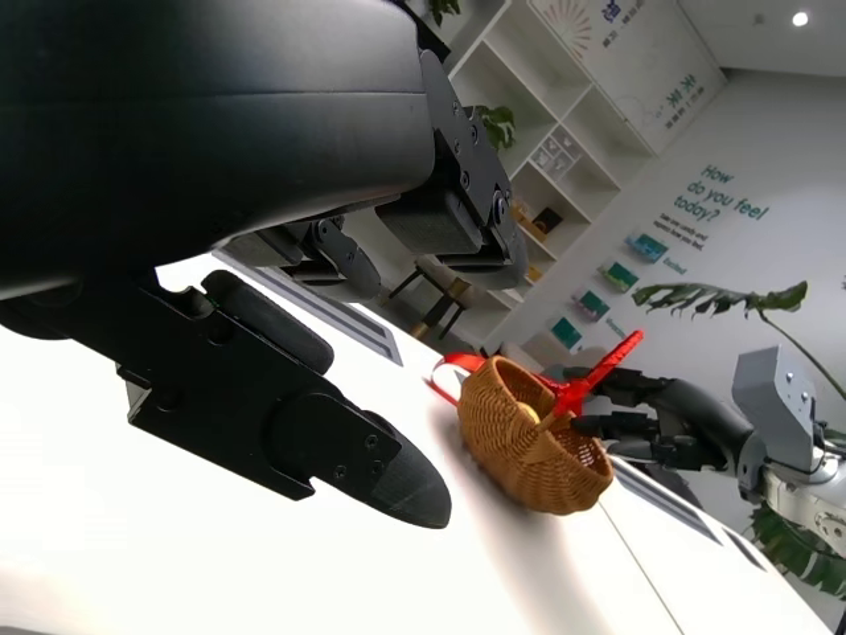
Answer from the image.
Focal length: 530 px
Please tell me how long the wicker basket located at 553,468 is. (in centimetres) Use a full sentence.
The overall length of the wicker basket located at 553,468 works out to 17.3 centimetres.

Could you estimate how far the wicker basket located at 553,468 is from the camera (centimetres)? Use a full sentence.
The wicker basket located at 553,468 appears at a camera distance of 48.7 centimetres.

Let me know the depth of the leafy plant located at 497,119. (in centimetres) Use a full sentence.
The estimated depth of the leafy plant located at 497,119 from the camera is 370.8 centimetres.

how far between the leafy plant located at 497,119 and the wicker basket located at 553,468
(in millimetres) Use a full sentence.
The segment joining the leafy plant located at 497,119 and the wicker basket located at 553,468 has a length of 3591 millimetres.

